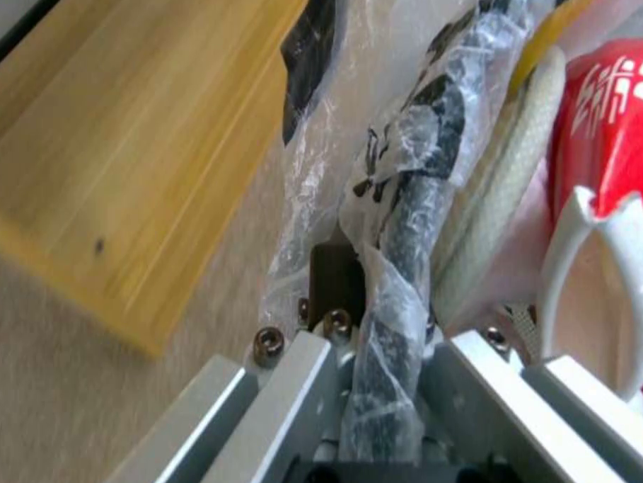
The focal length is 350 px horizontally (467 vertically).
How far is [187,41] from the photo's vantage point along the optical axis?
515 millimetres

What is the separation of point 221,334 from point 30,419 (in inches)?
8.74

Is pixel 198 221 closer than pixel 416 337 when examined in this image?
No

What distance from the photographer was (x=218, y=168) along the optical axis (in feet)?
1.464

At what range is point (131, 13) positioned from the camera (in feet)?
1.797

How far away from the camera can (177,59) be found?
50.0 centimetres

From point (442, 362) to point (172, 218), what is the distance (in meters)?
0.364

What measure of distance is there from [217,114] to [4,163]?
26.0 centimetres

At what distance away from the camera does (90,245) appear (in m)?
0.376

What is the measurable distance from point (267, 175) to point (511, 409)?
0.479 metres

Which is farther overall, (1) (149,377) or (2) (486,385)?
(1) (149,377)

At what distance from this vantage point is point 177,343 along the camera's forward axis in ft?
1.412

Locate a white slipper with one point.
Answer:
(512, 186)

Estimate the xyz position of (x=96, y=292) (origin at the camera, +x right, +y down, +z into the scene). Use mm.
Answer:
(-209, 36, 320)

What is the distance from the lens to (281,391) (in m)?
0.083

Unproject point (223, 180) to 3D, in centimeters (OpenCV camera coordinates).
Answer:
(-13.0, -6.1, 45.8)

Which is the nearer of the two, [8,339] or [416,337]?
[416,337]

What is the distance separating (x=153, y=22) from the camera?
537 mm
